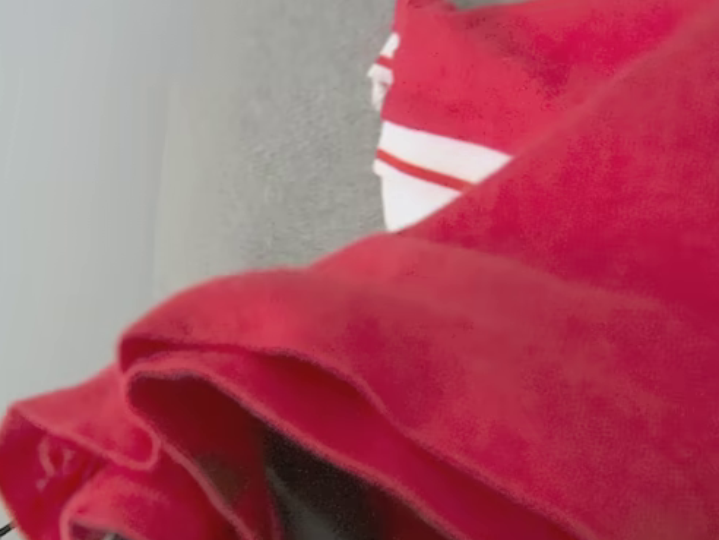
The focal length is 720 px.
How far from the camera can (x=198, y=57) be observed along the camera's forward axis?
0.512m

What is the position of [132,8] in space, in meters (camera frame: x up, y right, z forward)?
(0.313, -0.270, 0.839)

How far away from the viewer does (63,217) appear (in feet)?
2.576

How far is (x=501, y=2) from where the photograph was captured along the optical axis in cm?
22.8

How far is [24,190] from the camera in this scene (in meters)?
0.764

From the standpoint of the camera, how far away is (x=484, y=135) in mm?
217

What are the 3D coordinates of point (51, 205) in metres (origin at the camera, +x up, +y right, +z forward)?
(0.077, -0.350, 0.779)

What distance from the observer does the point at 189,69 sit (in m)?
0.532

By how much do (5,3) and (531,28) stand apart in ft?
2.512

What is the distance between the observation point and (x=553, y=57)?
0.671 feet

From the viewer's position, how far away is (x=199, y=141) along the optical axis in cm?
48.6

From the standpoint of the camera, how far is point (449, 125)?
0.228 m

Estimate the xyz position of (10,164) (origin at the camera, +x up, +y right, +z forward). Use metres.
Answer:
(0.122, -0.390, 0.761)
